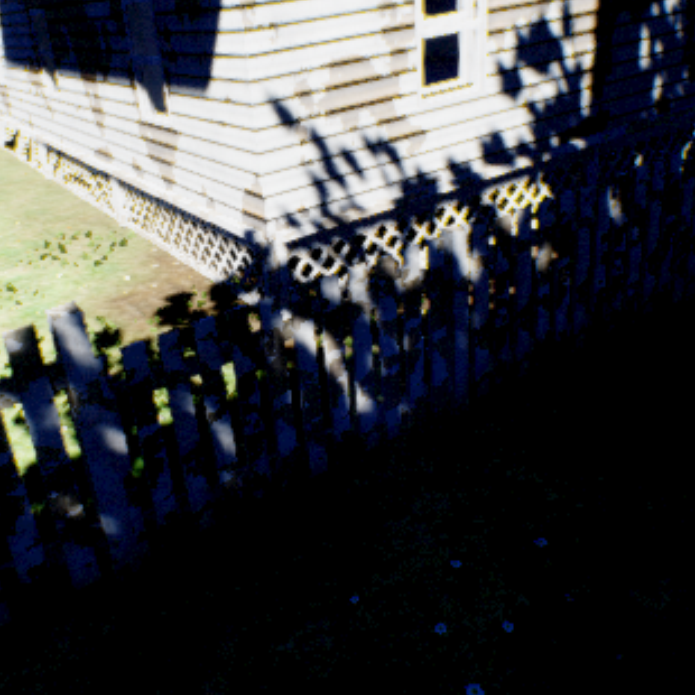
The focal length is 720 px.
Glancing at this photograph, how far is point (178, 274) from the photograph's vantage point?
9545mm

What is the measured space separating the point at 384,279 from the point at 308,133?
2.64 meters

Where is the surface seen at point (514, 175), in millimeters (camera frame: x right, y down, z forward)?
(2085, -2210, 9369)

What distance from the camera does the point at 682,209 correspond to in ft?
23.8

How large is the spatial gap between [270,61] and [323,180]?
1401mm

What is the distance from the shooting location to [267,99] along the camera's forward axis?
6781 millimetres

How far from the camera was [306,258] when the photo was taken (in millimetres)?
7851

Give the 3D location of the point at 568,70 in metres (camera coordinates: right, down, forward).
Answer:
(2.72, -3.49, 9.16)

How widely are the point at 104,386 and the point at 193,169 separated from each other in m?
4.76

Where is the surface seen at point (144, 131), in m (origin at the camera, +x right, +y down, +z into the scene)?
(-2.76, -2.94, 9.24)

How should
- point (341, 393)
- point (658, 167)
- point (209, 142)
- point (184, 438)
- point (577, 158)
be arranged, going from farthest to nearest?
point (577, 158) > point (209, 142) > point (658, 167) > point (341, 393) > point (184, 438)

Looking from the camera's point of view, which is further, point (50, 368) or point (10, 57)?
point (10, 57)

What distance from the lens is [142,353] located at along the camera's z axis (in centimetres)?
429

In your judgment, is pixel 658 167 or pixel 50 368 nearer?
pixel 50 368

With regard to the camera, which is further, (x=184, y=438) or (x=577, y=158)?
(x=577, y=158)

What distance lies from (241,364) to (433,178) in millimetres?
4558

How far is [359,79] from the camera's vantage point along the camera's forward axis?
7.34 metres

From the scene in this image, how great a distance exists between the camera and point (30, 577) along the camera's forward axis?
4.37 meters

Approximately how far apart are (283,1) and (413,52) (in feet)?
5.68

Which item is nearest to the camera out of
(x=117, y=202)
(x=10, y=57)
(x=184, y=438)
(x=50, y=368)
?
(x=50, y=368)

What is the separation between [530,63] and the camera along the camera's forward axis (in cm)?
873

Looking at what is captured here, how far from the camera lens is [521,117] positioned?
29.4ft

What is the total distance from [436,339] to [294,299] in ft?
4.75
